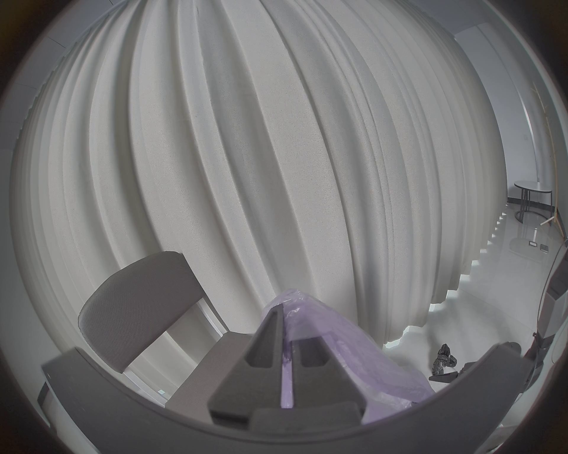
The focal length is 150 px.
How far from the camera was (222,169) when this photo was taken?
320 millimetres

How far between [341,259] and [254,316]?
366mm

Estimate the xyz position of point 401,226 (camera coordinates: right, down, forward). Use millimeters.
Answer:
(389, -4, 430)

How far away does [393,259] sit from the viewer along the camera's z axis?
45.0 cm

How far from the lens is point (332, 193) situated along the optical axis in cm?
37.5

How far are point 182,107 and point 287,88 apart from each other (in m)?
0.332

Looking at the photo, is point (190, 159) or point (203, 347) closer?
point (190, 159)

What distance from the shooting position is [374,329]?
543 mm

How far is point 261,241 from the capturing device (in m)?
0.365

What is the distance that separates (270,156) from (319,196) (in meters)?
0.174

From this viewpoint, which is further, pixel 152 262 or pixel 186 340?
pixel 186 340

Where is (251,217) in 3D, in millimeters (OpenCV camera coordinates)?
(-74, -23, 347)

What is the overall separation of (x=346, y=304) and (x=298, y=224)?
0.326 metres

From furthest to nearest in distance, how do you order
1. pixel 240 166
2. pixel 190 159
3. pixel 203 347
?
pixel 203 347 > pixel 190 159 > pixel 240 166

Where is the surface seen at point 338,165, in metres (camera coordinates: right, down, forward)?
(0.166, -0.189, 0.431)

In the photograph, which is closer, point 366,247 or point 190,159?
point 190,159

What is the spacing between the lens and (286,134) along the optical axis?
37.2 cm

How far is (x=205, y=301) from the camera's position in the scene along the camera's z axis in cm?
48.7

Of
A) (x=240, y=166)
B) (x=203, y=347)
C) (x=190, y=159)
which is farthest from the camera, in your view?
(x=203, y=347)

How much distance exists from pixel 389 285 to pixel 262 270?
1.529 ft

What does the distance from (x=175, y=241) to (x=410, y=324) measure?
1.155m

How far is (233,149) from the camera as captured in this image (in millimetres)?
317

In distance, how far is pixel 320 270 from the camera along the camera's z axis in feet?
1.582
